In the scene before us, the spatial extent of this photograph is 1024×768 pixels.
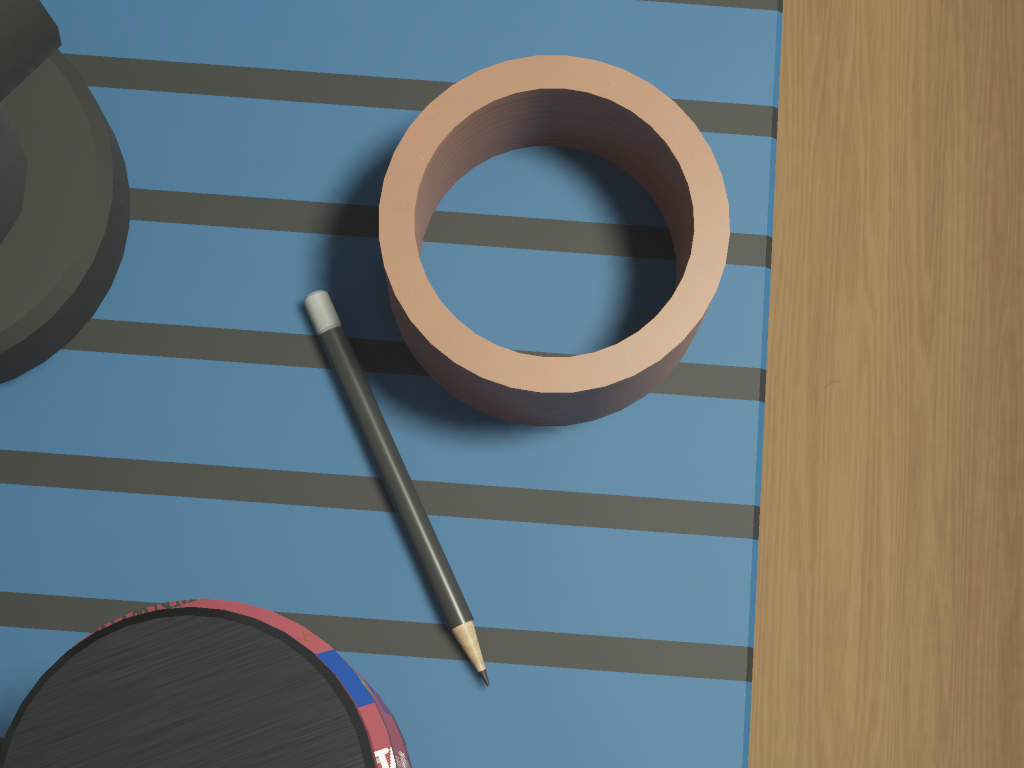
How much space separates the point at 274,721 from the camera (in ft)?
1.325

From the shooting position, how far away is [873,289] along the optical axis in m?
1.206

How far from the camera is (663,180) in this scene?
21.65 inches

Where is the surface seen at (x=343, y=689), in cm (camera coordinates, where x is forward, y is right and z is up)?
(40.7, -3.6, -6.5)

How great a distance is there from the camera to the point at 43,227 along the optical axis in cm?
53.1

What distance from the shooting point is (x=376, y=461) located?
0.549 metres

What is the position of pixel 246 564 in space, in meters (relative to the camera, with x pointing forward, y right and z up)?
(0.548, -0.076, -0.051)

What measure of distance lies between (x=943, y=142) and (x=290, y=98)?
29.05 inches

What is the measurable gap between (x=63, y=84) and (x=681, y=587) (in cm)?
22.5

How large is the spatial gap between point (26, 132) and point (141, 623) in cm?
18.6

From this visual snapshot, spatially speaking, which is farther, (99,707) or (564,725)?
(564,725)

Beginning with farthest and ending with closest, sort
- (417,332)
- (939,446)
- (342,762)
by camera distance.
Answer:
1. (939,446)
2. (417,332)
3. (342,762)

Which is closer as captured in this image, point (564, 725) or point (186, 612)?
point (186, 612)

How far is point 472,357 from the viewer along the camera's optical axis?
1.681ft

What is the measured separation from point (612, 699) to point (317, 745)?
0.511 feet

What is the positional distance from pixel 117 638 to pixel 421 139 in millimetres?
179

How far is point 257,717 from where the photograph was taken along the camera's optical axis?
1.325 ft

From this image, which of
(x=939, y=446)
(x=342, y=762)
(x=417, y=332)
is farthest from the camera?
(x=939, y=446)

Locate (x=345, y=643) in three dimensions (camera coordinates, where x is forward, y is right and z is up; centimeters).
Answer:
(54.4, -4.7, -7.3)

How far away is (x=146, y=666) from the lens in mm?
406

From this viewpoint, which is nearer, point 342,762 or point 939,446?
point 342,762

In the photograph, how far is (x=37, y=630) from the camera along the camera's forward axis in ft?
1.782

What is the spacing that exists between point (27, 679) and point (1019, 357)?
805mm
